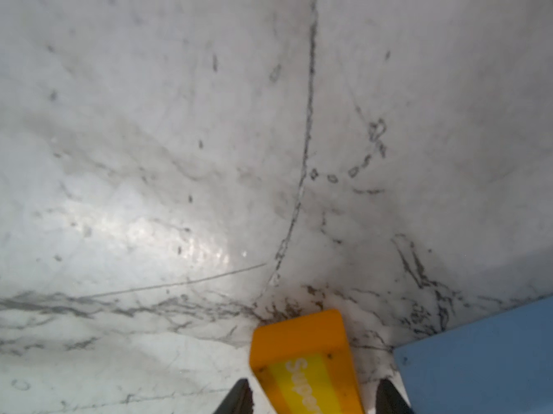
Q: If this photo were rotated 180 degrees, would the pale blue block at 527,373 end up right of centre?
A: no
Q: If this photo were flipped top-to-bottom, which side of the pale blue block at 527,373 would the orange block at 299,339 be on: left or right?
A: left
